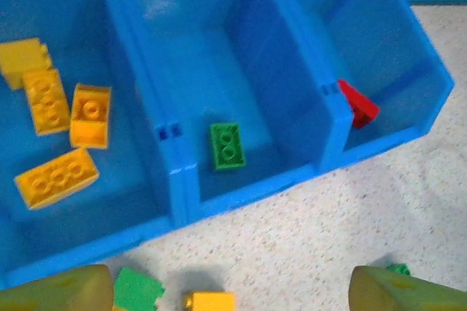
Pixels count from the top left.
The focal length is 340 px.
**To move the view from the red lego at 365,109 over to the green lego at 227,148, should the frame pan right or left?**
left

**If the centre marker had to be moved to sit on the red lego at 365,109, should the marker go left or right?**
right

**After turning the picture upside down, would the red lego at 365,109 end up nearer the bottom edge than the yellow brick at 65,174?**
yes

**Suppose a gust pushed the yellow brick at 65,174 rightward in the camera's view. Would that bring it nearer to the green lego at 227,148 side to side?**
yes

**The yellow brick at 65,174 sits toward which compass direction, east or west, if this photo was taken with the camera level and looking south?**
east

